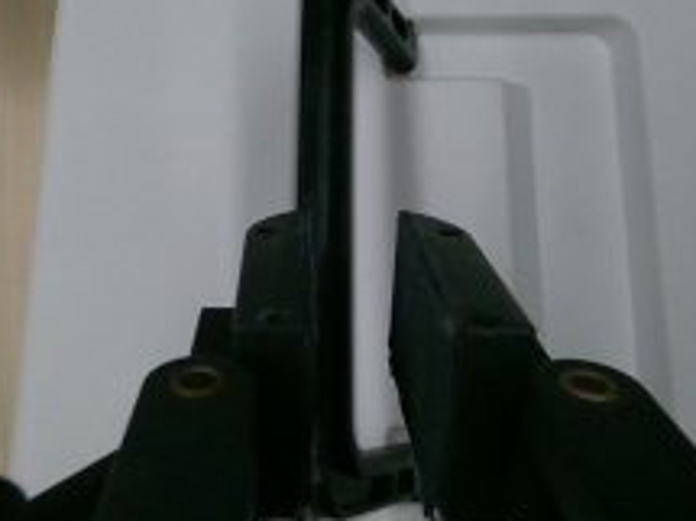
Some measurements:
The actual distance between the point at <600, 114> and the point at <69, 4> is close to 13cm.
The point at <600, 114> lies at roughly 17cm from the camera.
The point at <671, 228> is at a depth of 17cm.
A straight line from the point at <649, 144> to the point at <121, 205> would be 12cm long.
